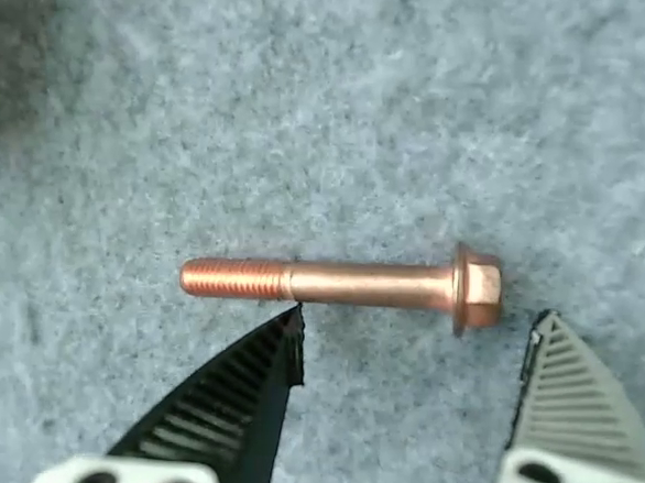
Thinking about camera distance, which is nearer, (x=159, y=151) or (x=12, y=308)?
(x=159, y=151)

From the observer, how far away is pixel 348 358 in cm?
13.0

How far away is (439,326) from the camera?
4.76 inches

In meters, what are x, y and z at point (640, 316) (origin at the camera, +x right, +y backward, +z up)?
(0.070, -0.109, -0.017)

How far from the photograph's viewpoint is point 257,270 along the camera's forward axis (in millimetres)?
119

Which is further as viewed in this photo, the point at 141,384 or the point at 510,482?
the point at 141,384

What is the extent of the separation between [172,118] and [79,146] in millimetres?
26

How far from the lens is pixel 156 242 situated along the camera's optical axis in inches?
5.04

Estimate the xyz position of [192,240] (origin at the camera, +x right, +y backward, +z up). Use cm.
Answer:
(-3.3, -12.6, 0.0)

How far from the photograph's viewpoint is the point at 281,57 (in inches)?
4.12

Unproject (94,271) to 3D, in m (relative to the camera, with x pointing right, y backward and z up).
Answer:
(-0.062, -0.136, -0.008)

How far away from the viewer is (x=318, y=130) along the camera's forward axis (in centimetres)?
10.9

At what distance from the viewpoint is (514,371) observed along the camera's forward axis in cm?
12.1

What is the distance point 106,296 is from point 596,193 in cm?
12.4

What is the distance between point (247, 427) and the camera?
8.9 centimetres

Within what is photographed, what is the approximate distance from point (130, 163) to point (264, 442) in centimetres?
7.2

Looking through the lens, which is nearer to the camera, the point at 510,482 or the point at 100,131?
the point at 510,482

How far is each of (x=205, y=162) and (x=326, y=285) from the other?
4.0 centimetres

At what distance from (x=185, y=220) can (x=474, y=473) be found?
0.339ft

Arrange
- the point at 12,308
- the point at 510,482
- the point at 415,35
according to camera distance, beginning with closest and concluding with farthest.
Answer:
the point at 510,482 → the point at 415,35 → the point at 12,308

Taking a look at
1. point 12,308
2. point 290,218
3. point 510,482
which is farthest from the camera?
point 12,308

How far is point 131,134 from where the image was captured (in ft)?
0.387
